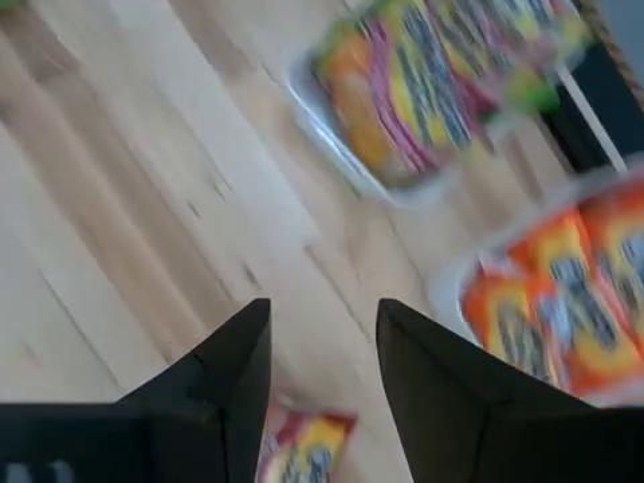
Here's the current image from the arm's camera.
**Question:** What's the camera depth reading for pixel 313,138 in centimetres?
**Answer:** 38.8 cm

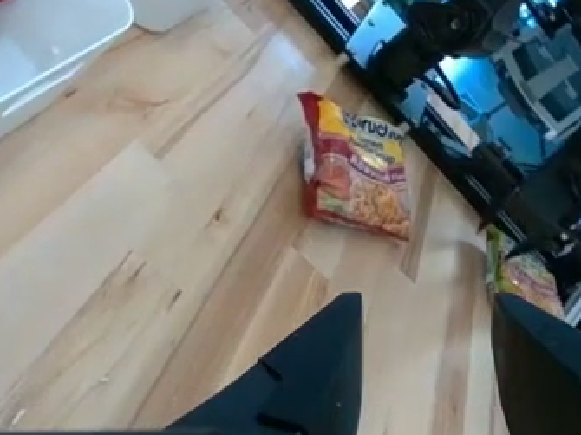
**Question:** What's the camera depth reading for pixel 214,222 in centimetres?
**Answer:** 40.3 cm

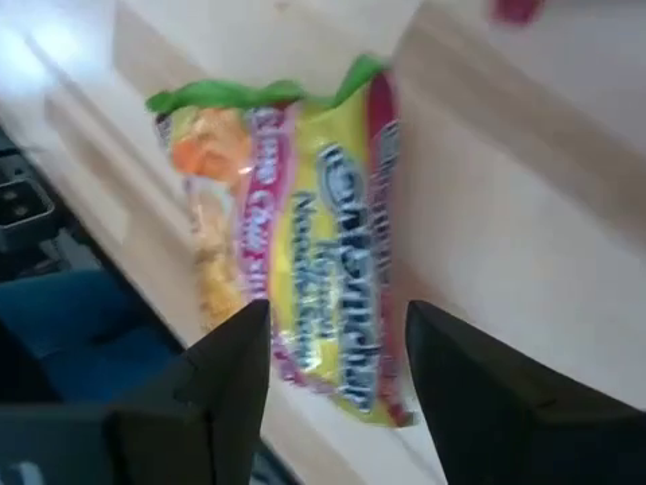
**Question:** What's the camera depth reading for pixel 621,175 in centimetres?
**Answer:** 12.4 cm

